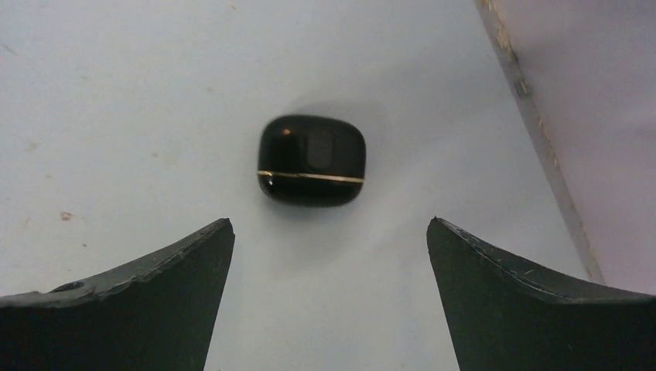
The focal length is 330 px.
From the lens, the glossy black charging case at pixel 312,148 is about 6.1 inches away.
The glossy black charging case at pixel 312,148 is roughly 2.0 inches across.
